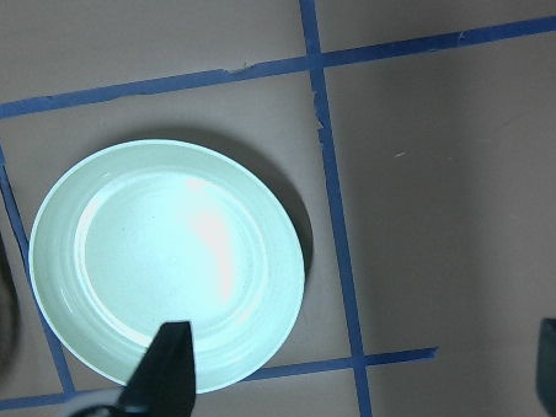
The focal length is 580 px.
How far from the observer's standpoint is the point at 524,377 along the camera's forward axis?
450 mm

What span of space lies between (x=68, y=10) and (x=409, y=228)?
0.920ft

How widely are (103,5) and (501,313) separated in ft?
1.190

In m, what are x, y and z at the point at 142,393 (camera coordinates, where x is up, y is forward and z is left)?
(-0.036, 0.114, 0.026)

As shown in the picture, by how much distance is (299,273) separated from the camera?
1.362 ft

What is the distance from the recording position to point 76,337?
446mm

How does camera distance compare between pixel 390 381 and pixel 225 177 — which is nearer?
pixel 225 177

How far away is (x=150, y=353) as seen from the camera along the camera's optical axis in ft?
0.424

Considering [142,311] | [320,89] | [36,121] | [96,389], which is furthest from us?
[96,389]

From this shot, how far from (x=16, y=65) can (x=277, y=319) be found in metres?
0.256

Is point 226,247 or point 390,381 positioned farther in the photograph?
point 390,381

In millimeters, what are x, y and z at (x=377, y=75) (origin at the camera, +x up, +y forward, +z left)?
(91, 388, -68)

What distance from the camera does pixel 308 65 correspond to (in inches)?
15.37

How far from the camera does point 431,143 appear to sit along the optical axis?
39.9 centimetres

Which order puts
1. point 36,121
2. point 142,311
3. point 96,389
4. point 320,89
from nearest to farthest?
1. point 320,89
2. point 36,121
3. point 142,311
4. point 96,389

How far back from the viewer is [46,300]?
0.437m

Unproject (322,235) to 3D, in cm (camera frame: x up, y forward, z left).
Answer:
(-2.0, 42.7, -3.3)

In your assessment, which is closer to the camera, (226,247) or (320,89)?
(320,89)

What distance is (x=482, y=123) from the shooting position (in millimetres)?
391

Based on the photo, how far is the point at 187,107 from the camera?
0.407m

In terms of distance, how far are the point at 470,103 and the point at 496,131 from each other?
1.06 inches

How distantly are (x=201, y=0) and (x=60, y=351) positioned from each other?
295 millimetres

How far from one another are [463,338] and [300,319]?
0.421ft
